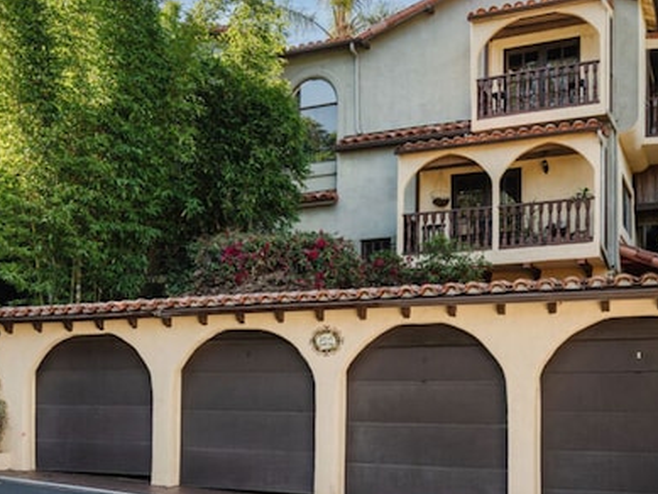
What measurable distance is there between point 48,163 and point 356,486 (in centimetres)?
750

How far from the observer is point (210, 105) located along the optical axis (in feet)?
61.4

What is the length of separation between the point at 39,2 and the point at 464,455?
10522 mm

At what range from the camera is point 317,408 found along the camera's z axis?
42.4 feet

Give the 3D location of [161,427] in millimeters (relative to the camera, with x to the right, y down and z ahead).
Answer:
(-2466, 2653, 13975)

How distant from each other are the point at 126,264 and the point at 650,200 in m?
13.2

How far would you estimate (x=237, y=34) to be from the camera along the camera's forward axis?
19119 millimetres

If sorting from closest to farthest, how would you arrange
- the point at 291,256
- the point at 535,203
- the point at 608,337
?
the point at 608,337 → the point at 291,256 → the point at 535,203

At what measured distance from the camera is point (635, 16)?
2105 cm

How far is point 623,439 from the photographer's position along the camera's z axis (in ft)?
37.3

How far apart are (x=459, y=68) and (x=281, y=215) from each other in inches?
238

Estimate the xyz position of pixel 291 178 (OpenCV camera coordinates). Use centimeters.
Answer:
(-77, -140, 1958)

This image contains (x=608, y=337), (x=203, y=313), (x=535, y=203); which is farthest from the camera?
(x=535, y=203)

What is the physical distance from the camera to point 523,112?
20561mm

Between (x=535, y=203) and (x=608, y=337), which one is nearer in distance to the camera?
(x=608, y=337)

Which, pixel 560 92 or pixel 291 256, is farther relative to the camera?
pixel 560 92

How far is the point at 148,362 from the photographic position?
1417 centimetres

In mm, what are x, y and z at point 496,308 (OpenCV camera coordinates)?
(2071, 766, 12001)

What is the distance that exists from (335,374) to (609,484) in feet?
12.0

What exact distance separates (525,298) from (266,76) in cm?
942

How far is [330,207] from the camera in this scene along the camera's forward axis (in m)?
22.6

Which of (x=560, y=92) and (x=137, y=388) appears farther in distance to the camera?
(x=560, y=92)

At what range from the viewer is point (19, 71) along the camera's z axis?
15877mm
